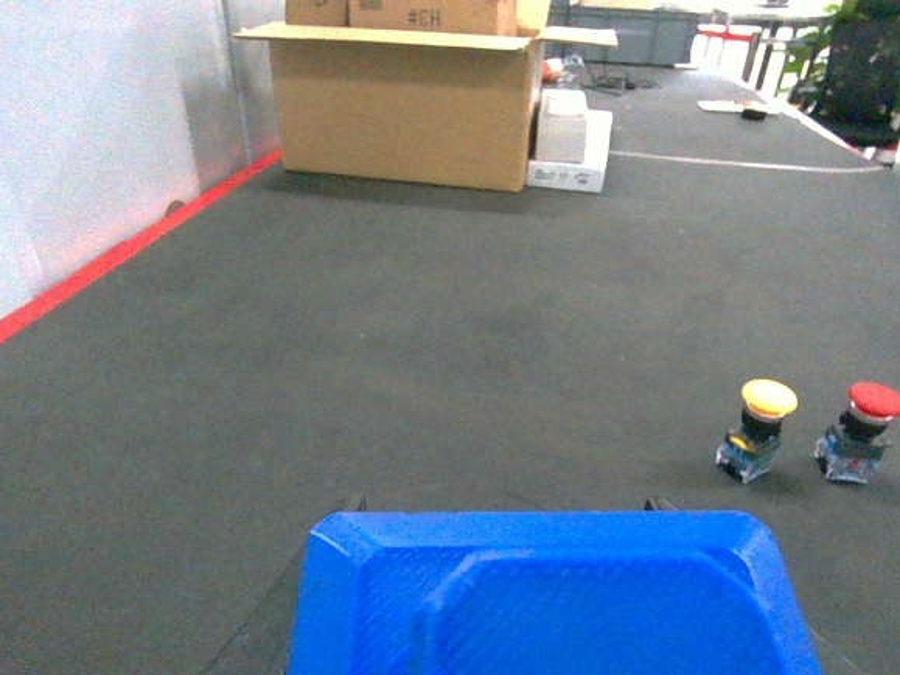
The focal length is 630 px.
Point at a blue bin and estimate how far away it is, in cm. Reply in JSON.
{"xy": [451, 629], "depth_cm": 5.7}
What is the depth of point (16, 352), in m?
0.65
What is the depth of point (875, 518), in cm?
47.8
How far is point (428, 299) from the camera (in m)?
0.77
